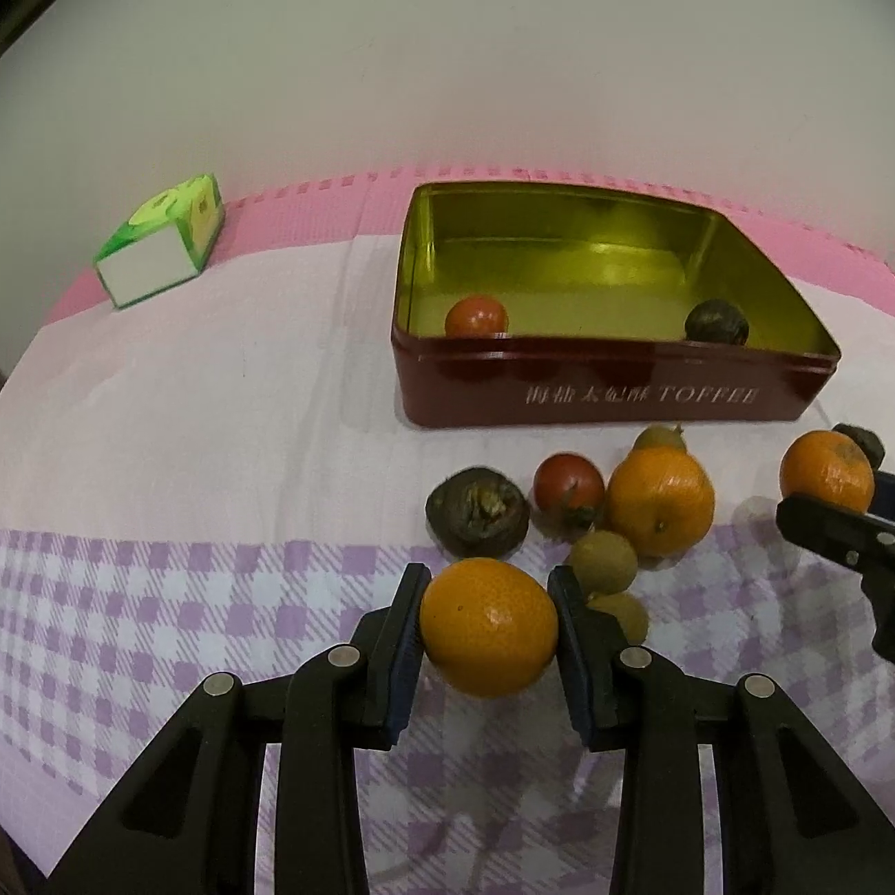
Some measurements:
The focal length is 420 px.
If someone at the camera is told to take the leftmost of the two, which do they pick, the dark wrinkled fruit at <479, 514> or the small orange at <823, 464>?
the dark wrinkled fruit
If the hand sits mid-frame, which side of it, right or left, has less room to spare because of the small orange at <823, 464>?
right
If the two objects were actually the same size, which would look smaller in the image, the large orange at <487, 617> or the dark wrinkled fruit at <479, 514>?
the dark wrinkled fruit
Which would a lidar pulse from the camera bounce back from later: the dark wrinkled fruit at <479, 514> or the large orange at <487, 617>?
the dark wrinkled fruit
